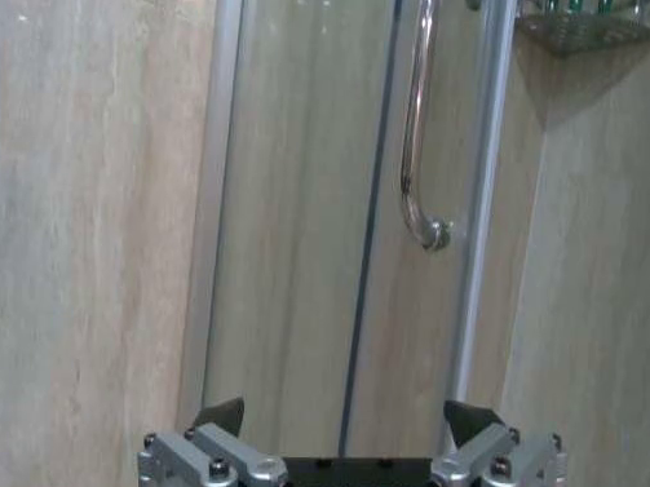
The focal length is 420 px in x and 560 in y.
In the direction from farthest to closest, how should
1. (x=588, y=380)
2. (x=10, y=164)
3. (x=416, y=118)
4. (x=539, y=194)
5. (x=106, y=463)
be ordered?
1. (x=539, y=194)
2. (x=588, y=380)
3. (x=106, y=463)
4. (x=10, y=164)
5. (x=416, y=118)

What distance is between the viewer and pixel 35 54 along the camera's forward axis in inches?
20.12

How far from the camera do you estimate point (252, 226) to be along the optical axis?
60.4 centimetres

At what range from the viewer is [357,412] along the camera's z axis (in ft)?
1.059

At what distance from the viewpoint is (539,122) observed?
1.055m

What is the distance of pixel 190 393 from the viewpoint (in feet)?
2.059

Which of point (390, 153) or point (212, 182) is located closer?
point (390, 153)

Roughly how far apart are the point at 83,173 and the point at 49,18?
141 mm

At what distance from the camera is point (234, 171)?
60.4 centimetres

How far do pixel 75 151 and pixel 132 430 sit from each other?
30.7cm

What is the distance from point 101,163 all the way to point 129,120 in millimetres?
57

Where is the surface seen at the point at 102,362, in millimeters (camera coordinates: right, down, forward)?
(-312, 125, 579)

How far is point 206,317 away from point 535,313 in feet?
2.709

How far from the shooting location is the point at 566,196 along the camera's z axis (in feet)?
3.297

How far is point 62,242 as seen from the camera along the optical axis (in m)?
0.541

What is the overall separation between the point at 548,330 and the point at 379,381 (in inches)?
34.09

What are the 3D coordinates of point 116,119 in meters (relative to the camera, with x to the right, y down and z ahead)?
(-0.276, -0.123, 0.562)

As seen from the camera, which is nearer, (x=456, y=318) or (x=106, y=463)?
(x=456, y=318)

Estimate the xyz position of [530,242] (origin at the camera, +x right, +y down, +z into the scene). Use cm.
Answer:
(52.9, -0.2, 107.4)

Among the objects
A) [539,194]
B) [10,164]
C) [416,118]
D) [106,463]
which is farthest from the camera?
[539,194]

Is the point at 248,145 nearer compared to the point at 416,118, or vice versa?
the point at 416,118

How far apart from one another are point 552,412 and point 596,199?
1.272ft

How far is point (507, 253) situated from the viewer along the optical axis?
104.5 centimetres
